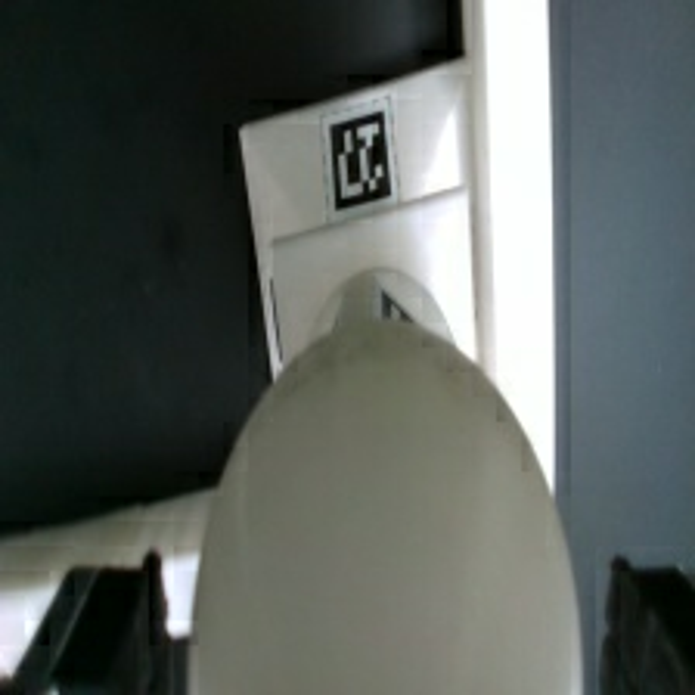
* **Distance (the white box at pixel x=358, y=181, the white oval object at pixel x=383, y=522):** 0.114 meters.
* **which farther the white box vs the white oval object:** The white box.
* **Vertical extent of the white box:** 0.063 meters.
